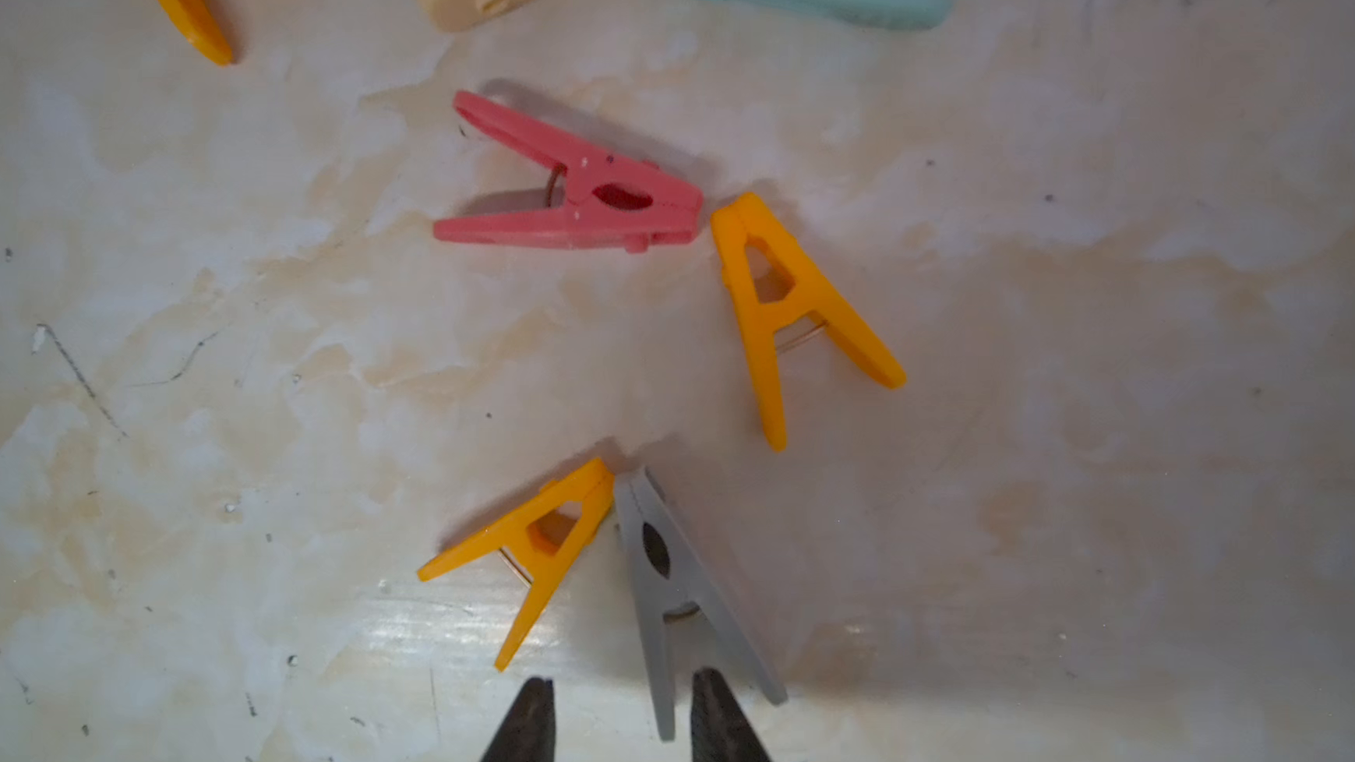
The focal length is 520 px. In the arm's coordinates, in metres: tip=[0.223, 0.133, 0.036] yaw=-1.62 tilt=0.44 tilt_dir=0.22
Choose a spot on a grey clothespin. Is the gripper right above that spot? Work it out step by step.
Grey clothespin: at (675, 588)
Going straight down, the gripper lands at: (646, 637)
Error right in the image ~ 0.007 m
Error up in the image ~ 0.012 m
Image right, in the arm's axes = (cos(yaw), sin(yaw)) = (cos(-1.62), sin(-1.62)) = (-0.049, -0.999)
Image up, in the arm's axes = (-sin(yaw), cos(yaw)) = (0.999, -0.049)
Move = error right * image right + error up * image up = 0.007 * (-0.049, -0.999) + 0.012 * (0.999, -0.049) = (0.012, -0.008) m
New position = tip + move = (0.223, 0.133) + (0.012, -0.008) = (0.235, 0.125) m
Length of the move = sqrt(0.012**2 + (-0.008)**2) = 0.014 m
Lined up (within 0.02 m)? 0.014 < 0.02, so yes
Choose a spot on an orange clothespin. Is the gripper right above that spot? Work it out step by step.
Orange clothespin: at (742, 224)
Going straight down, the gripper lands at: (646, 637)
Error right in the image ~ 0.021 m
Error up in the image ~ 0.087 m
Image right, in the arm's axes = (cos(yaw), sin(yaw)) = (cos(-1.62), sin(-1.62)) = (-0.049, -0.999)
Image up, in the arm's axes = (-sin(yaw), cos(yaw)) = (0.999, -0.049)
Move = error right * image right + error up * image up = 0.021 * (-0.049, -0.999) + 0.087 * (0.999, -0.049) = (0.086, -0.025) m
New position = tip + move = (0.223, 0.133) + (0.086, -0.025) = (0.309, 0.108) m
Length of the move = sqrt(0.086**2 + (-0.025)**2) = 0.090 m
Lined up (within 0.02 m)? 0.090 >= 0.02, so no
